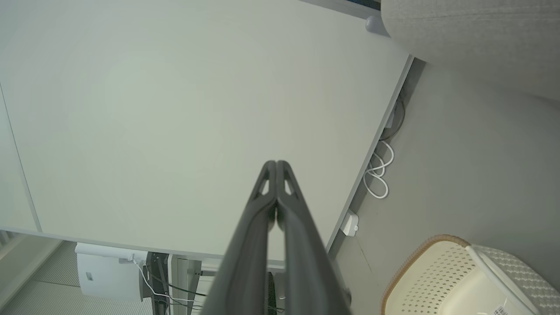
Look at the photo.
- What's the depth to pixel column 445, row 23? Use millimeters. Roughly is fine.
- 223 mm.
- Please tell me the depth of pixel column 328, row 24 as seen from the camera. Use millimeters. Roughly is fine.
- 567 mm.
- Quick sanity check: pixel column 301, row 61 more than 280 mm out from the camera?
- Yes.
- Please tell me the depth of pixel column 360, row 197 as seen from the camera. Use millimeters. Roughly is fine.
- 895 mm.
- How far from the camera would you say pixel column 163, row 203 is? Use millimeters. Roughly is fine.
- 780 mm.
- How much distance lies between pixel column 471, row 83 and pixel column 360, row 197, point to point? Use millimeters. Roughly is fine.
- 544 mm.
